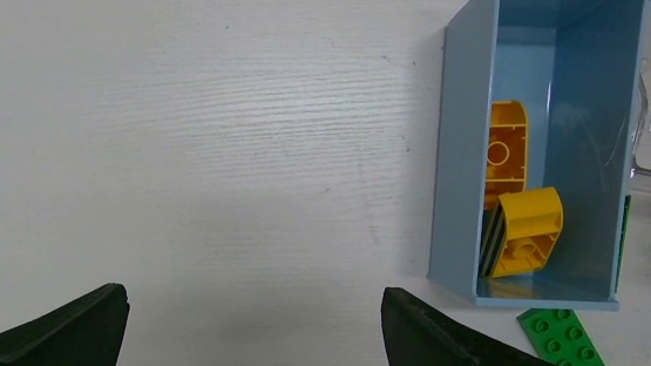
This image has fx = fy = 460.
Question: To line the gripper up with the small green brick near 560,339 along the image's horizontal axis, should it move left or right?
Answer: Right

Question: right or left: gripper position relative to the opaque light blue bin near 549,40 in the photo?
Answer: Left

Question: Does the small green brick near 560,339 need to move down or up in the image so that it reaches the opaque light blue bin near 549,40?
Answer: Up

